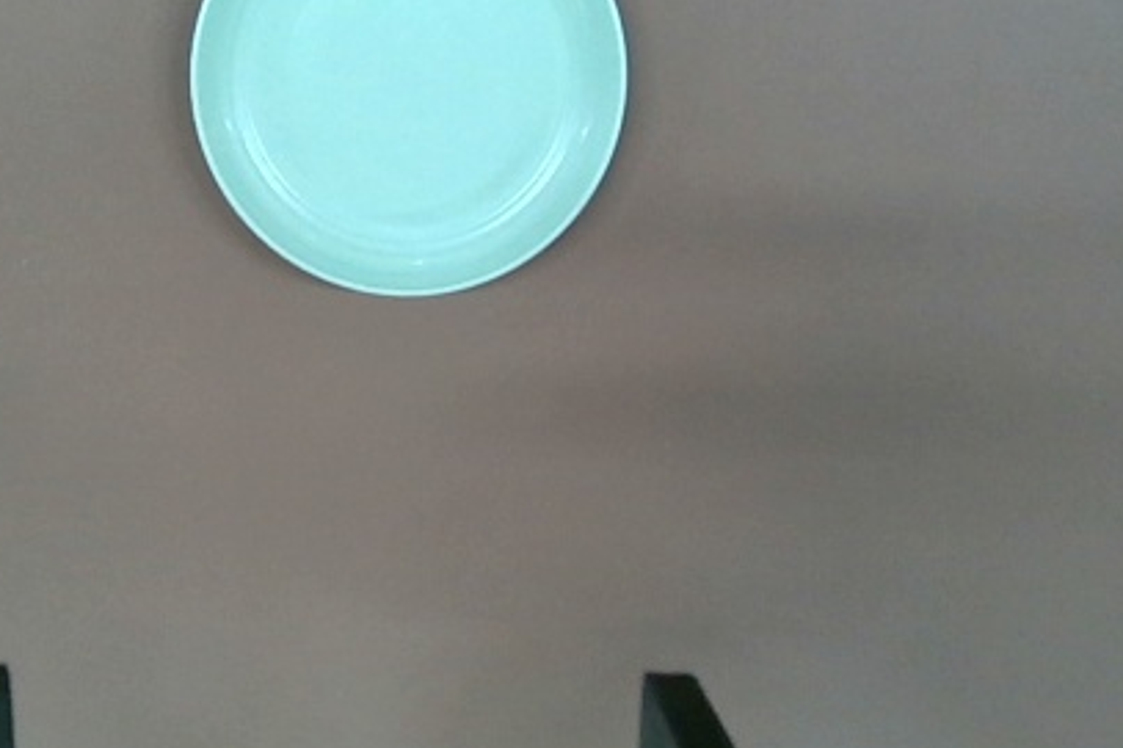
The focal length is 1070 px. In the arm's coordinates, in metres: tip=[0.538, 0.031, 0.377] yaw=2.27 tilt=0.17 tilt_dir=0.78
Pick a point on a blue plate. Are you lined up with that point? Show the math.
Blue plate: at (409, 53)
Going straight down, the gripper lands at: (366, 215)
Error right in the image: about 0.022 m
Error up in the image: about 0.077 m
Image right, in the arm's axes = (cos(yaw), sin(yaw)) = (cos(2.27), sin(2.27)) = (-0.644, 0.765)
Image up, in the arm's axes = (-sin(yaw), cos(yaw)) = (-0.765, -0.644)
Move = error right * image right + error up * image up = 0.022 * (-0.644, 0.765) + 0.077 * (-0.765, -0.644) = (-0.073, -0.033) m
New position = tip + move = (0.538, 0.031) + (-0.073, -0.033) = (0.465, -0.002) m
Length of the move = sqrt((-0.073)^2 + (-0.033)^2) = 0.080 m
Lined up (within 0.02 m)? 0.080 >= 0.02, so no
